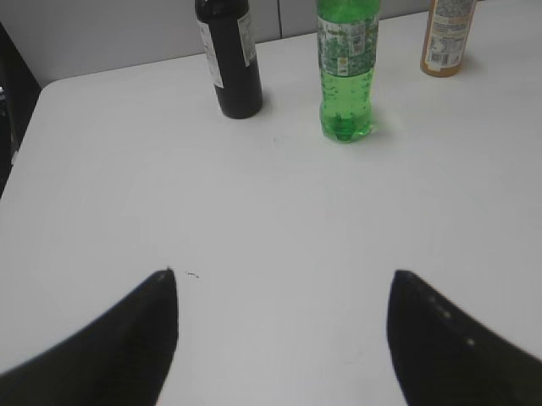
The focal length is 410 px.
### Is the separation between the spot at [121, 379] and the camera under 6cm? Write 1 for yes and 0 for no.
0

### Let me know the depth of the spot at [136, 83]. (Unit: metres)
0.625m

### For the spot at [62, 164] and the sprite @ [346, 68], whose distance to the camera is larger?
The spot at [62, 164]

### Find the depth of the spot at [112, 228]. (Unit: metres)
0.441m

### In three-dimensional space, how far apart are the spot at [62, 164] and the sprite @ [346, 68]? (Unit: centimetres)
35.9cm

